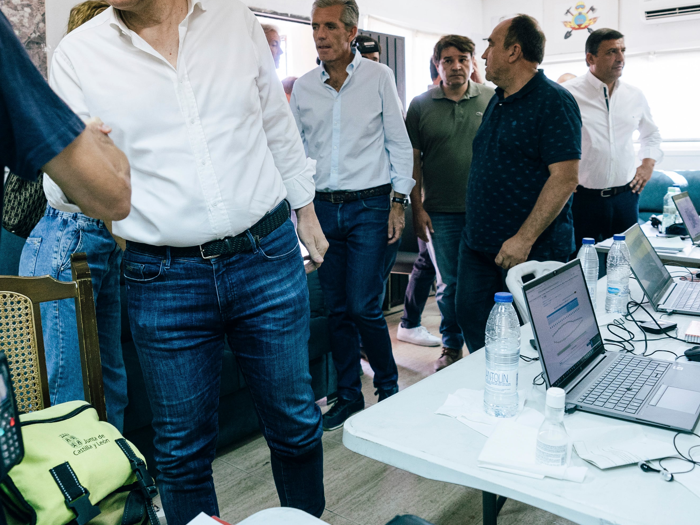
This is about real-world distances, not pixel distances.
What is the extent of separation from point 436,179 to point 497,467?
2408 millimetres

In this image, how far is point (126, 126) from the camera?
131 centimetres

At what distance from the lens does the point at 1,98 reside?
2.27 ft

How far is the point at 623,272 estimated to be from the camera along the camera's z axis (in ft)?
7.39

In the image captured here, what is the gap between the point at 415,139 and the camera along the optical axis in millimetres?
3401

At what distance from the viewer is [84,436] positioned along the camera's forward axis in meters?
1.15

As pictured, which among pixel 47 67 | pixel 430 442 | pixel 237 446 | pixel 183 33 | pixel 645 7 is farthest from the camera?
pixel 645 7

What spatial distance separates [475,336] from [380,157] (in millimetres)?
825

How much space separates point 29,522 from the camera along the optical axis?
3.21 ft

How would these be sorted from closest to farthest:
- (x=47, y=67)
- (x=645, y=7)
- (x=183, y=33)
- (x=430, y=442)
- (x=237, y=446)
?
(x=430, y=442)
(x=183, y=33)
(x=237, y=446)
(x=47, y=67)
(x=645, y=7)

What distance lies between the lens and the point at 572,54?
22.1ft

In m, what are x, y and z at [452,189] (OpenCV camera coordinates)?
(0.51, -0.37, 3.31)

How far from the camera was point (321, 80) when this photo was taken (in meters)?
2.85

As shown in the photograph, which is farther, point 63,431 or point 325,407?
point 325,407

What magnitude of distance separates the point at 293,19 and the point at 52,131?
4338mm

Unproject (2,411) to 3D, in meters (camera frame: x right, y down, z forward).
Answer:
(-0.41, 0.17, 0.76)

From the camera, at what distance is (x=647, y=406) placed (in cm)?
128

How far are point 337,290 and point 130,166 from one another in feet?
5.47

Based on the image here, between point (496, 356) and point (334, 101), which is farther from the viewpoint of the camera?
point (334, 101)

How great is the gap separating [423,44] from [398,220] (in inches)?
156

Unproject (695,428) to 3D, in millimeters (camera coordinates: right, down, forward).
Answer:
(594, 282, 1199)

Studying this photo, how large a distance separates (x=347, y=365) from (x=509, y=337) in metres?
1.47

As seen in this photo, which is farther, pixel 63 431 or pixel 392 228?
pixel 392 228
